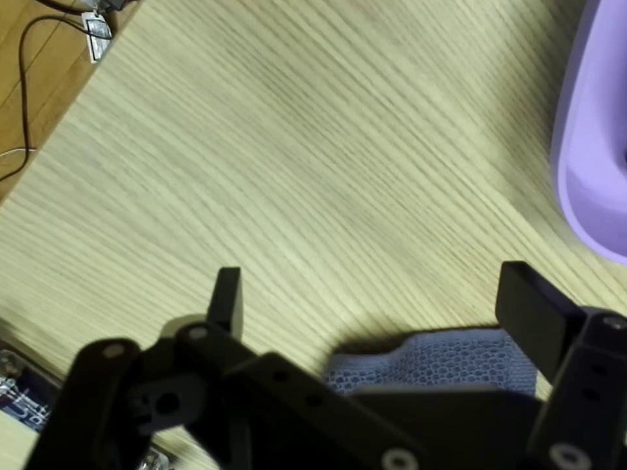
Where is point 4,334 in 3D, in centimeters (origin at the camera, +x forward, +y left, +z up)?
(26.6, 17.9, -5.8)

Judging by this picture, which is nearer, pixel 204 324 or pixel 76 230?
pixel 204 324

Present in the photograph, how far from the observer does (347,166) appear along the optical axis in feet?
0.748

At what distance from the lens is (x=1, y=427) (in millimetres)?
303

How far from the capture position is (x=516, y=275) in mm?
149

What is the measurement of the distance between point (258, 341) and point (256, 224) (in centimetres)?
7.8

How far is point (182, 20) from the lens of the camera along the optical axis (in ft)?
0.632

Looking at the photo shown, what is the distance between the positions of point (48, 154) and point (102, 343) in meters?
0.148

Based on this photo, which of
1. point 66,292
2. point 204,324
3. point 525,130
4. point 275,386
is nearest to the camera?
point 275,386

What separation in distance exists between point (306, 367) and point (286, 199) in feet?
0.369

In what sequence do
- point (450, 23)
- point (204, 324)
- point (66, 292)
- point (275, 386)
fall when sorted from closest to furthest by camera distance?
point (275, 386) → point (204, 324) → point (450, 23) → point (66, 292)

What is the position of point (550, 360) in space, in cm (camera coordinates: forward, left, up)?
(13.0, -6.2, -3.3)

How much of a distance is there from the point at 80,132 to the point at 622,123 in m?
0.246

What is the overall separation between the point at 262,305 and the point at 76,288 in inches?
4.04

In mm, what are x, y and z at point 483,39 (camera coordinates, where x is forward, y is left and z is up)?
(204, -71, 82)

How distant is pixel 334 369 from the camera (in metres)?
0.272

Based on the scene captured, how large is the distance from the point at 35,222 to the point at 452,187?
0.209 m

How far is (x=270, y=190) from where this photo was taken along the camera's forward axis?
0.761ft

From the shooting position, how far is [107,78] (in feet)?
0.661

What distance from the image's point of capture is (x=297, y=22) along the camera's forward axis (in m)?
0.196

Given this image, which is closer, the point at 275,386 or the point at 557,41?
the point at 275,386

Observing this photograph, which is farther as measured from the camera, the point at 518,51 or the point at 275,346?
the point at 275,346

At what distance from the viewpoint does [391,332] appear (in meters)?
0.279
